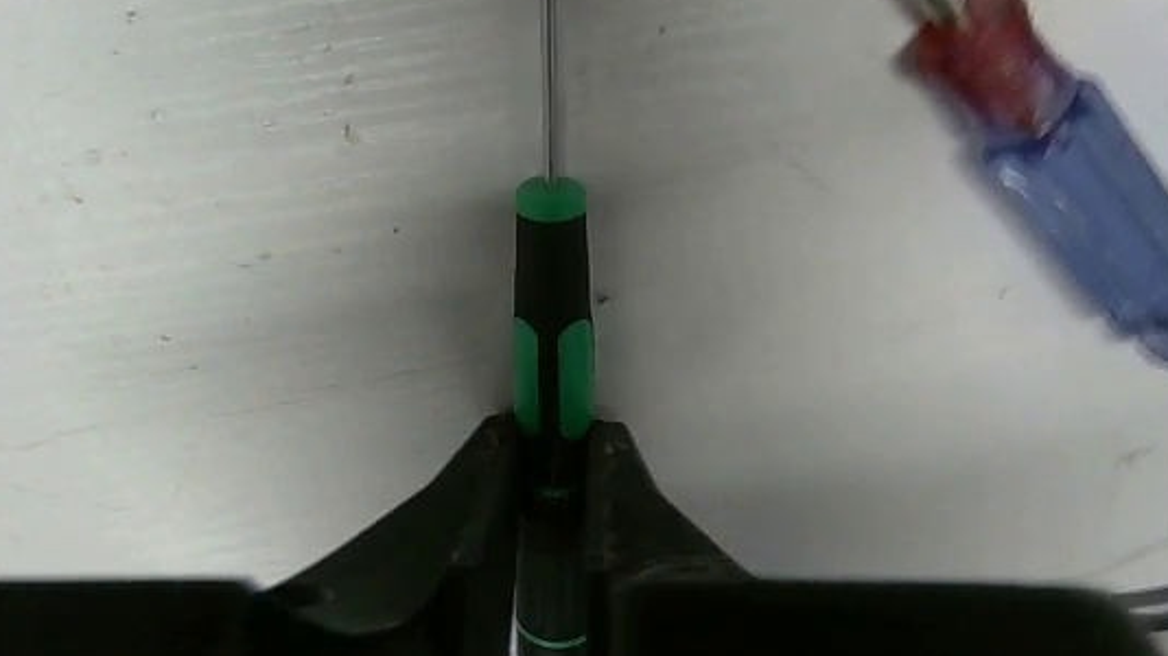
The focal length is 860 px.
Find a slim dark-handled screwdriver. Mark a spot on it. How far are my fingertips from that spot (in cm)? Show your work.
Where the fingertips would meet: at (556, 439), depth ≈ 14.9 cm
Slim dark-handled screwdriver: at (552, 302), depth ≈ 12.5 cm
Ahead = object depth − fingertip depth = 12.5 − 14.9 = -2.4 cm
Right of the fingertips ≈ 0.0 cm
Down from the fingertips ≈ -2.3 cm
Straight-line distance = √(ahead² + right² + down²) = √((-2.4)² + 0.0² + (-2.3)²) = 3.3 cm
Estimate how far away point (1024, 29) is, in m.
0.11
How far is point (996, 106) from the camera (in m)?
0.12
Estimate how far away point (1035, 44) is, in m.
0.11
